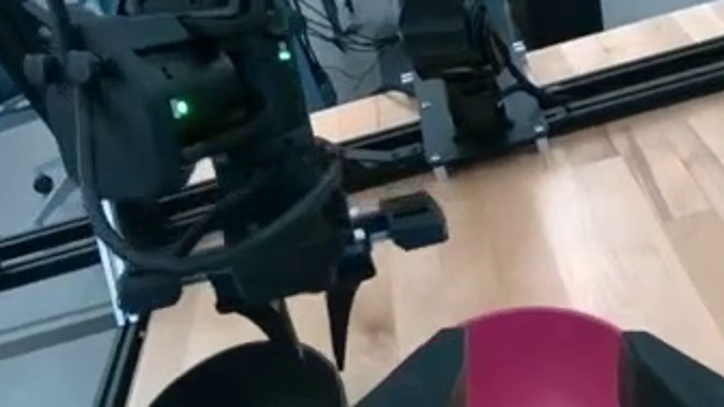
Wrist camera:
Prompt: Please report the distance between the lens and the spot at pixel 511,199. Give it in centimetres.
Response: 65.7 cm

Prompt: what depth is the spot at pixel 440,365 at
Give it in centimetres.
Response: 8.7 cm

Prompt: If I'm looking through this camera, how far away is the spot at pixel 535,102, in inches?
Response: 28.5 in

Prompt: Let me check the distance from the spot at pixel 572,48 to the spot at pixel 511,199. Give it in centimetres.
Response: 28.5 cm

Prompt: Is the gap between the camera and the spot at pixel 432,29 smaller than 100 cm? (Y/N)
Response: Y

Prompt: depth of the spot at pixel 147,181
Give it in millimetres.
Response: 322 mm

